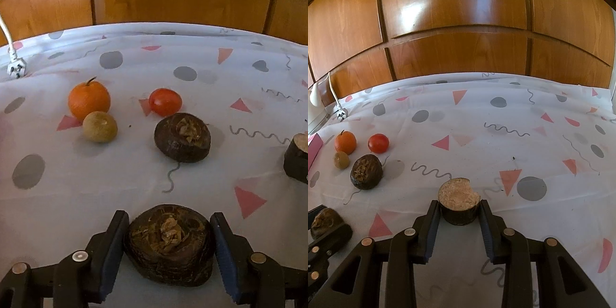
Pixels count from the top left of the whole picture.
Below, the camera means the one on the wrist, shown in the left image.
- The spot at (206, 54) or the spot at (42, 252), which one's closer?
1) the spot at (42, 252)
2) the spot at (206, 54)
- 1) the spot at (42, 252)
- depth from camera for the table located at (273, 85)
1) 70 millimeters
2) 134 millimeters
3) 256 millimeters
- 3) 256 millimeters
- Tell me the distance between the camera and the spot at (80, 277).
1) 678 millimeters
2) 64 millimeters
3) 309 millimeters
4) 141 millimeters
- 2) 64 millimeters
